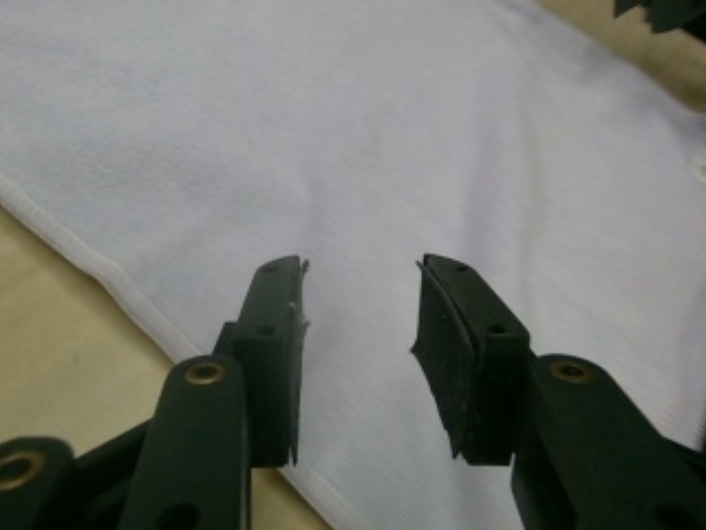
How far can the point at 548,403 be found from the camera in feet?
0.21

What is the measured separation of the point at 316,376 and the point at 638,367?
0.13m

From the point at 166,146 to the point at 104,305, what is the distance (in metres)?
0.07

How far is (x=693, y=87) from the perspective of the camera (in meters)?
0.41

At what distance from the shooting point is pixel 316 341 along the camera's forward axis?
0.16 m

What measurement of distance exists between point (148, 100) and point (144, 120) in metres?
0.01

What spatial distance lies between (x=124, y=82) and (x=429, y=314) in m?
0.17

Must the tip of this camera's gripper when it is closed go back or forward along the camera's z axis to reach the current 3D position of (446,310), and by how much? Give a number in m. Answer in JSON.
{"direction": "back", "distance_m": 0.028}

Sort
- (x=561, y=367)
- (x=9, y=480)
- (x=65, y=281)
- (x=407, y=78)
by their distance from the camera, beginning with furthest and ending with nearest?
(x=407, y=78)
(x=65, y=281)
(x=561, y=367)
(x=9, y=480)

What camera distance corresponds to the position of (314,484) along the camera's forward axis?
0.13m

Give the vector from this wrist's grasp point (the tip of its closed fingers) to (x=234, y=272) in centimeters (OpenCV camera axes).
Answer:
(-4.1, -0.5, 4.8)

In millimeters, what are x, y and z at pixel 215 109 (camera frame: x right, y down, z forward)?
(-60, -68, 205)

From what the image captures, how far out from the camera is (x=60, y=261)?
143 millimetres

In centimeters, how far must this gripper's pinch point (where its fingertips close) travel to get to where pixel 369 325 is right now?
5.7

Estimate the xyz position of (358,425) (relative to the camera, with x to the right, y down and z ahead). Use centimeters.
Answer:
(0.1, 4.9, 14.7)

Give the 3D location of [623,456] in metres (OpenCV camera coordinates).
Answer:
(0.030, 0.022, 0.056)

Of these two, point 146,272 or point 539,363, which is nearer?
point 539,363

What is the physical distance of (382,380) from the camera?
0.16m

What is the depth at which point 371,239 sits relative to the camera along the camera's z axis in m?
0.19

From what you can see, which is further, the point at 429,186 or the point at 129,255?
the point at 429,186

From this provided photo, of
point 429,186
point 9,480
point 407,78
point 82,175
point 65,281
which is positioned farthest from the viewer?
point 407,78

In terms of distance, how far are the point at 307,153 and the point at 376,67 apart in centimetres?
8.9

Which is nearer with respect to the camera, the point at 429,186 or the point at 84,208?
the point at 84,208

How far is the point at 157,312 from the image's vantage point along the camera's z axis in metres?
0.14

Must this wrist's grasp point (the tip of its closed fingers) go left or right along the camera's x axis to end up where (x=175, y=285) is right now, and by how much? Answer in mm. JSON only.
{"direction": "left", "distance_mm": 58}

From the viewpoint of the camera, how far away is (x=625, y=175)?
0.935 ft

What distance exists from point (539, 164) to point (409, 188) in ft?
0.29
